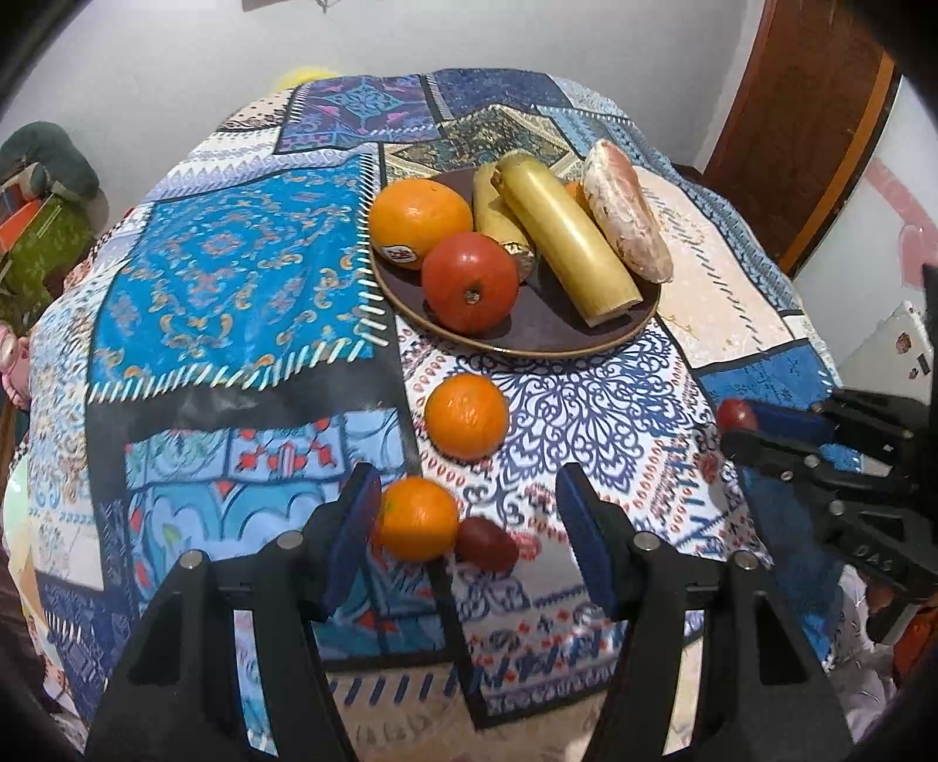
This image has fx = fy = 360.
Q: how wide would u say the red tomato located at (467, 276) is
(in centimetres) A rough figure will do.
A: 5 centimetres
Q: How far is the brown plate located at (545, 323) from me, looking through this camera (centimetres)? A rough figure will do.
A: 20 centimetres
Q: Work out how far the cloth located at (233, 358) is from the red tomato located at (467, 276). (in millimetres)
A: 141 millimetres
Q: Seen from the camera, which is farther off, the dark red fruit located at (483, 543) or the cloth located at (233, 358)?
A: the cloth
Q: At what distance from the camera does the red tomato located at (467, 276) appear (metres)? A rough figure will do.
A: 0.16 metres
